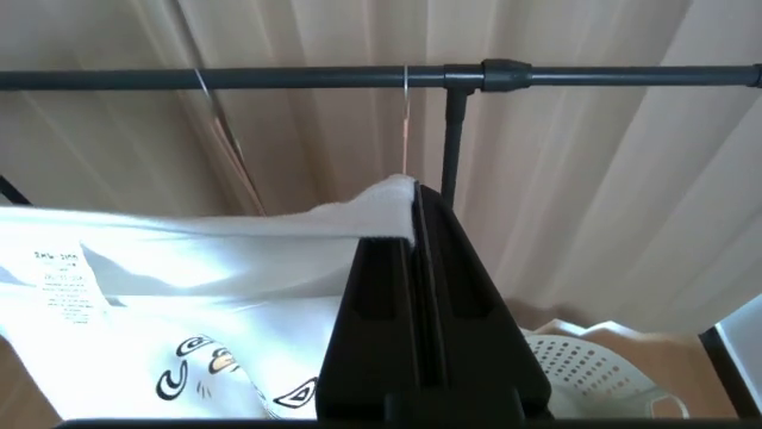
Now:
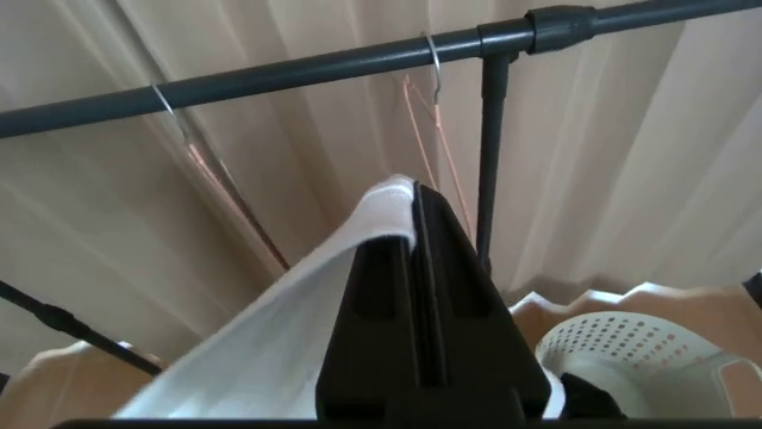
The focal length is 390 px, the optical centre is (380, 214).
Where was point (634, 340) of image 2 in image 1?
[584, 367]
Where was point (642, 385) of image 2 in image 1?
[588, 411]
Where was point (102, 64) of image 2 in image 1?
[152, 41]
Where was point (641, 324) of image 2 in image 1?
[591, 353]
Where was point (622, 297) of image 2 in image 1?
[585, 330]
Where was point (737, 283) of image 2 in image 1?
[693, 334]
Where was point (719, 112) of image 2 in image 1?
[675, 169]
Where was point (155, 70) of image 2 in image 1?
[195, 53]
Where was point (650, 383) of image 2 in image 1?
[594, 411]
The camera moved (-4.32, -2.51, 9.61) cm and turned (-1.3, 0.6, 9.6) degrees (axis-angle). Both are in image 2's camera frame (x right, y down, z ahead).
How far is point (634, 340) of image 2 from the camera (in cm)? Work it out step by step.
Match in image 1: (584, 367)
Lens distortion: small
With the camera's turn undone = (584, 367) rotated by (1.3, -0.6, -9.6) degrees = (599, 321)
Parallax in x = 599 - 634 = -35 px
Pixels from centre = 599 - 380 = 219 px
Depth = (focal length × move right - pixels from centre × move ahead) / parallax = (390 × (-4.32) - 219 × 9.61) / (-35) = (-1684.8 - 2104.59) / (-35) = -3789.39 / (-35) = 108.3 cm
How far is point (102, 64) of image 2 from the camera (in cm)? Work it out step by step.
Match in image 1: (152, 41)
Lens distortion: small
With the camera's turn undone = (152, 41) rotated by (1.3, -0.6, -9.6) degrees = (117, 71)
Parallax in x = 117 - 102 = 15 px
Pixels from centre = 117 - 380 = -263 px
Depth = (focal length × move right - pixels from centre × move ahead) / parallax = (390 × (-4.32) - (-263) × 9.61) / 15 = (-1684.8 - (-2527.43)) / 15 = 842.63 / 15 = 56.2 cm
